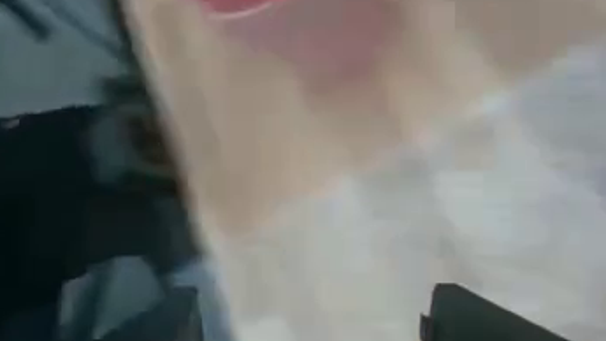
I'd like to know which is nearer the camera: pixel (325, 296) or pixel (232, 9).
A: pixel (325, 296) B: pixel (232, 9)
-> B
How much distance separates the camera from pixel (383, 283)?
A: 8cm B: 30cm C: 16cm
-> B
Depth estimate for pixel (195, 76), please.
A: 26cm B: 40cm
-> B
